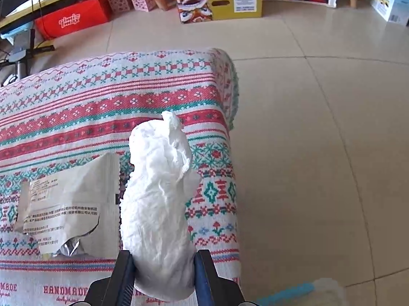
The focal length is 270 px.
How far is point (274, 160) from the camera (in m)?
0.529
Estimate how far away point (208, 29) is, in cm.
73.8
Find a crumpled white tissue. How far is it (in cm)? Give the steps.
Pixel: (159, 210)
Edges: (120, 203), (186, 207)
Size in pixels = sqrt((186 - 120)^2 + (207 - 203)^2) = 66 px
Real size: about 2.6 cm
Depth = focal length * real size / size in pixels = 270 * 2.6 / 66 = 10.6 cm
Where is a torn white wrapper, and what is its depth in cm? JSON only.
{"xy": [67, 210], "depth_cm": 18.3}
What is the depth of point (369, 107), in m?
0.529
